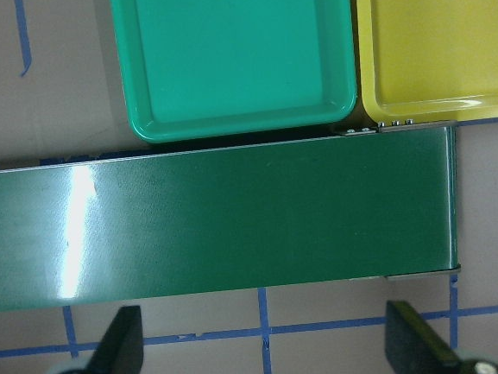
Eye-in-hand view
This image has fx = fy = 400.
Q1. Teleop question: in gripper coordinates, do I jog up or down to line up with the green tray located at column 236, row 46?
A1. Up.

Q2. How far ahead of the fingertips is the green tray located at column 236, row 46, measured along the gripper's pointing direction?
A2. About 0.313 metres.

